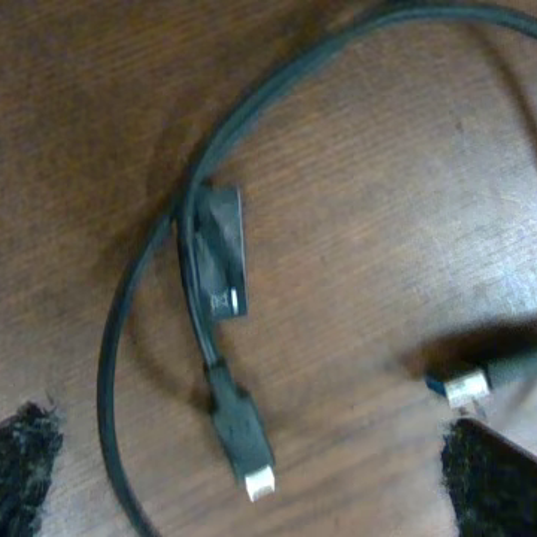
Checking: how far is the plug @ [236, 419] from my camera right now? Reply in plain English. The plug @ [236, 419] sits about 13.2cm away.
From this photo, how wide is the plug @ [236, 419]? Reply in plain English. Around 1.2cm across.
